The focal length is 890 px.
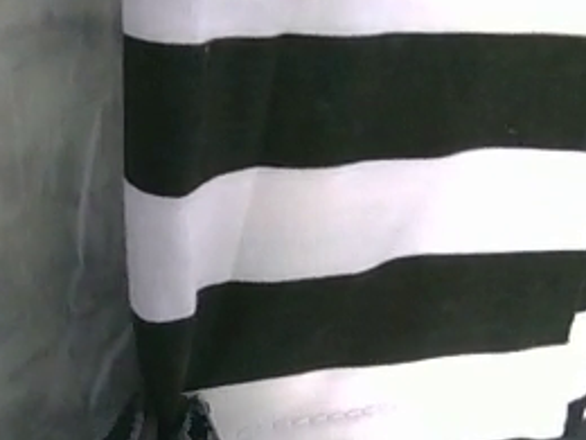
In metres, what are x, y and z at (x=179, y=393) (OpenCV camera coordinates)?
(-0.019, 0.029, 0.142)

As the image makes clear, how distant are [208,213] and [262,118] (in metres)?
0.016

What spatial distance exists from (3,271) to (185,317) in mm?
29

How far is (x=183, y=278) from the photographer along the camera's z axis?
13.4 cm

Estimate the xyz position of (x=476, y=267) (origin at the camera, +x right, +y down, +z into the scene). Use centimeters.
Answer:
(3.3, 0.9, 16.2)

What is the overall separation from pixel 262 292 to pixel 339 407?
30 mm

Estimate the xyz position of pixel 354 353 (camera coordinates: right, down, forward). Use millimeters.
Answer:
(11, 24, 157)

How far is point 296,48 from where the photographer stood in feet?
0.431

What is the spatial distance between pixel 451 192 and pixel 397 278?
0.017 meters

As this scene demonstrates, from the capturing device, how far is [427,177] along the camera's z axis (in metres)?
0.150

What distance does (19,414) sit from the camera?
13.6 centimetres

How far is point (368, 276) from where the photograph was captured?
0.500 ft

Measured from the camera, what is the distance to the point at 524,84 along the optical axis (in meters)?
0.152

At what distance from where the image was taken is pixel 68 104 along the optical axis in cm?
12.2

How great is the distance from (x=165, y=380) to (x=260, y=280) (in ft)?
0.073

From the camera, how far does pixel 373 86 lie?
139 millimetres

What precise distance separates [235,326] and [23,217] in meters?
0.040

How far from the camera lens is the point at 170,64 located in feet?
0.396

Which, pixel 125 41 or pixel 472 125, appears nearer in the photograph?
pixel 125 41
